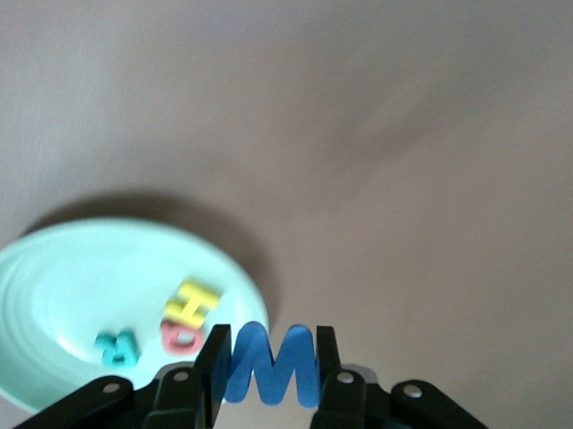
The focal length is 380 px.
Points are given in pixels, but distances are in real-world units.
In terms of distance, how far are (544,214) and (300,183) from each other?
20.5cm

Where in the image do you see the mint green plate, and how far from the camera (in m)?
(47,300), 0.274 m

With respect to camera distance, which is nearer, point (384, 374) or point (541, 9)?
point (541, 9)

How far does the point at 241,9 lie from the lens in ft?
0.675

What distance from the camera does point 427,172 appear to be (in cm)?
26.9

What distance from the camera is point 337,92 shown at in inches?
9.19

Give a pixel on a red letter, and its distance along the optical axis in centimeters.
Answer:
(182,339), 30.4 centimeters

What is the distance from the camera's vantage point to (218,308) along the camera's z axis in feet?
0.965

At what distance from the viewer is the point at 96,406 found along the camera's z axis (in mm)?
101

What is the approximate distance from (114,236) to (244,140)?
109mm

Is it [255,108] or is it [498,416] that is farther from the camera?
[498,416]

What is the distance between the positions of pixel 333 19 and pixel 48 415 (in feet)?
0.714

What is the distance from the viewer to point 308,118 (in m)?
0.238

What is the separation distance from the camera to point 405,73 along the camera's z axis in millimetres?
234

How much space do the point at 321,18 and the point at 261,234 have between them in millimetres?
144

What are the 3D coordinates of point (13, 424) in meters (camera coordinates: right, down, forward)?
(-0.240, 0.185, 0.339)

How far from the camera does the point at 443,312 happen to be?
33.9cm

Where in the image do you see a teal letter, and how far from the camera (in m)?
(117, 348), 0.291 m

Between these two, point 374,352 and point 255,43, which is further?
point 374,352

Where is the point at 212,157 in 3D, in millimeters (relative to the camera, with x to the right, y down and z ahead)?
(-47, -36, 242)
